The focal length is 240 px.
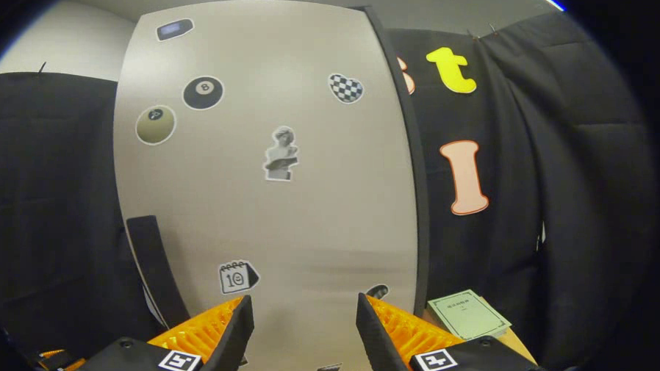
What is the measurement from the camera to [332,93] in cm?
26.3

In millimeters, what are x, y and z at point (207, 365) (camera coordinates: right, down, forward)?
(-45, 78, 55)

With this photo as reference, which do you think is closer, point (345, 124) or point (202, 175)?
point (202, 175)

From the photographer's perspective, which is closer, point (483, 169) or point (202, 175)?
point (202, 175)

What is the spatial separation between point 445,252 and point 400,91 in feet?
2.427

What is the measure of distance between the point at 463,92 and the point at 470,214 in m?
0.572

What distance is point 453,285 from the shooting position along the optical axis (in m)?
0.791

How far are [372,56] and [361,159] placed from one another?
184 mm

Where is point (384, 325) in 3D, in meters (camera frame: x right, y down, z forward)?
(0.031, 0.082, 0.101)

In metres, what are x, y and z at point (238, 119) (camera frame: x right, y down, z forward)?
(-0.088, -0.076, 0.211)

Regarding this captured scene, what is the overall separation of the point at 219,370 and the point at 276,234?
17.2 centimetres

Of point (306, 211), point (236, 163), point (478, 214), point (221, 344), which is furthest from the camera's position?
point (478, 214)

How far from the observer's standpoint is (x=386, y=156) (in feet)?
0.955

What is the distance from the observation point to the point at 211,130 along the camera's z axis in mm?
198

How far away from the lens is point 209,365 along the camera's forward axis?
5.5cm

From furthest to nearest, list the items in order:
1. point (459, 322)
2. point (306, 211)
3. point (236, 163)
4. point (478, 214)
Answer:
point (478, 214), point (459, 322), point (306, 211), point (236, 163)

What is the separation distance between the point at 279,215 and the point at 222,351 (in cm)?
16.7

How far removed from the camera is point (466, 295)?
0.608 m

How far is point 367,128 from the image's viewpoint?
281 millimetres

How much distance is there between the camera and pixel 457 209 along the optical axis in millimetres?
791

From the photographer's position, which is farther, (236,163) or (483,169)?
(483,169)

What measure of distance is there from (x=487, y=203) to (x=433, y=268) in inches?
14.29

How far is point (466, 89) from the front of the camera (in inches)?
32.06
